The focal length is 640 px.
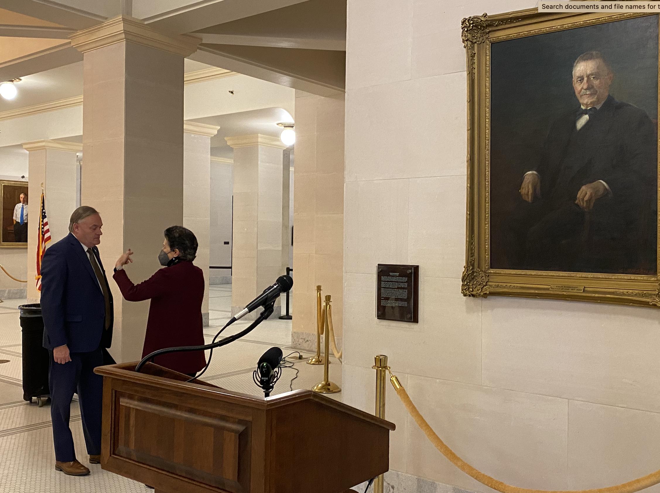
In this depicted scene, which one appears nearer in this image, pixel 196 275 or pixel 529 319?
pixel 529 319

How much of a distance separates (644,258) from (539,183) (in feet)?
2.40

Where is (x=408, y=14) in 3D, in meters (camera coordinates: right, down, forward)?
(0.55, -1.61, 4.43)

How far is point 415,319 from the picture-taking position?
442cm

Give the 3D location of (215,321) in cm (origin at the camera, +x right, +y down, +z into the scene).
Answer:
(-251, 163, 1397)

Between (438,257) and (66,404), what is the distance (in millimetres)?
2991

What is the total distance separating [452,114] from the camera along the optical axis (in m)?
4.24

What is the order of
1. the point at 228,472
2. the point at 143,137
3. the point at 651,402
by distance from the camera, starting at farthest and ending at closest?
the point at 143,137 → the point at 651,402 → the point at 228,472

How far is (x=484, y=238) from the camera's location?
13.5 feet

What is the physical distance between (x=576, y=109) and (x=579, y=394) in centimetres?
169

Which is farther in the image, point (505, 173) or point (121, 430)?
point (505, 173)

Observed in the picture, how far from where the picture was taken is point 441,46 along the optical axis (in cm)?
429

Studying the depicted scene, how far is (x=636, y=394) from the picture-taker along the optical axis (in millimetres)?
3637

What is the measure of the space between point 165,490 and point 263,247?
11343mm

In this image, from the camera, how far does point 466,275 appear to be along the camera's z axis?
4141mm

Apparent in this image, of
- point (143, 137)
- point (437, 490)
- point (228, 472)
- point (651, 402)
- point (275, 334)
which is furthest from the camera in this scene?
point (275, 334)

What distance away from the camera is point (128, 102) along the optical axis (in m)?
6.81

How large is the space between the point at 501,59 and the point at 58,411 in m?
4.04

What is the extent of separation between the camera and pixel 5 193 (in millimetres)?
18969

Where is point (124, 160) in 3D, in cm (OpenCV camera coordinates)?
(-217, -91, 676)

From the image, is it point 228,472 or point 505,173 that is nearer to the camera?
point 228,472

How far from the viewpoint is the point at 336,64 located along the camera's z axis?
32.3 feet

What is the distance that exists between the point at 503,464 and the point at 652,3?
2.87 m
